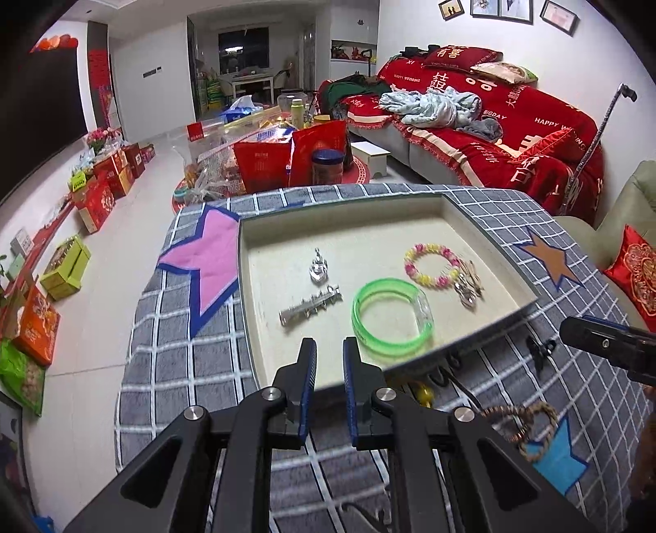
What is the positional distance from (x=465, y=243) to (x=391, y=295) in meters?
0.16

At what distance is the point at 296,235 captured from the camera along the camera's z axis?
0.30 m

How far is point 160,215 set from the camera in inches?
54.16

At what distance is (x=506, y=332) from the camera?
0.22 meters

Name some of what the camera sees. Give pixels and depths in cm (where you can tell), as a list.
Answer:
- brown bead bracelet (521, 426)
- shallow beige-lined tray (471, 229): 29.8 cm
- silver pendant (319, 267): 26.4 cm
- green bangle (391, 318)
- pink-and-yellow bead bracelet (431, 264)
- silver hair clip (310, 308): 22.9 cm

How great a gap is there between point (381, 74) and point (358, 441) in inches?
128.81

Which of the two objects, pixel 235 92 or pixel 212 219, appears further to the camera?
pixel 235 92

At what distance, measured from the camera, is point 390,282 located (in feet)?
0.78

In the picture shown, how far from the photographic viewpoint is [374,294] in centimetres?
24.2

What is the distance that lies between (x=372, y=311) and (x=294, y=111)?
989 mm

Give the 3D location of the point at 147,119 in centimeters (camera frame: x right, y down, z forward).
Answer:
(-308.6, -271.7, 274.2)

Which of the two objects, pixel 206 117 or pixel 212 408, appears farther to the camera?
pixel 206 117

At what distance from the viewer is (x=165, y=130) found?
10.094ft

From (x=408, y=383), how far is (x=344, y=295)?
0.339ft

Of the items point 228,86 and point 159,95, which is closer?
point 159,95

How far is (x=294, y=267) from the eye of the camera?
27.0 cm

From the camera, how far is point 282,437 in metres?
0.06

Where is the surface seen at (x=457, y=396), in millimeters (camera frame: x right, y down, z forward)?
(105, 96, 176)
